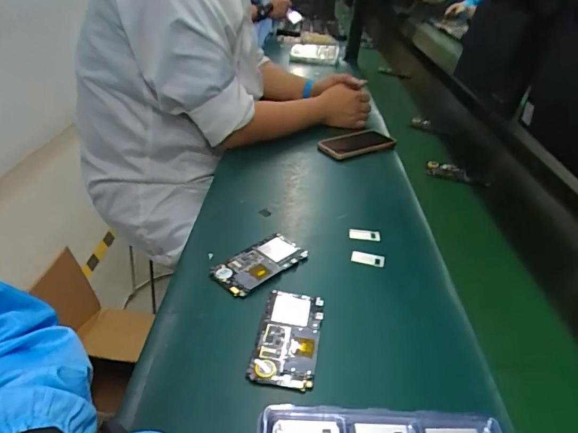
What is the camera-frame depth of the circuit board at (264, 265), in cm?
55.1
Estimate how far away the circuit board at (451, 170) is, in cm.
83.2
